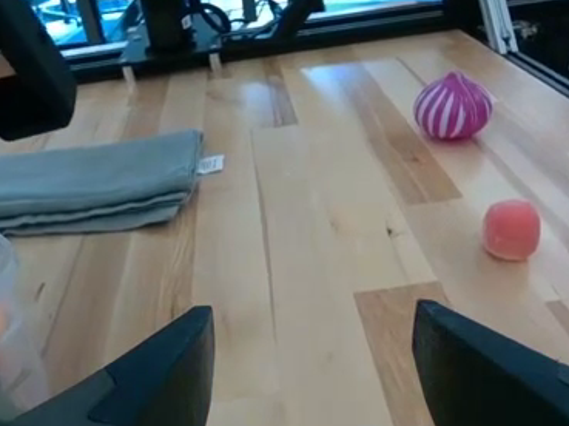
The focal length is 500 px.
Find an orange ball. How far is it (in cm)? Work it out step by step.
Location: (511, 227)
Edges: (511, 201), (511, 260)
Span in pixels = 260 - 201 = 59 px
Real span: about 3.2 cm
Depth = focal length * real span / span in pixels = 500 * 3.2 / 59 = 27.1 cm
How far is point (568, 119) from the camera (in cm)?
40.2
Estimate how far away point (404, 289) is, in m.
0.268
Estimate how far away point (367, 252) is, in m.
0.297
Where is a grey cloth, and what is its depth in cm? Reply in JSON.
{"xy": [113, 187], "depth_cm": 36.9}
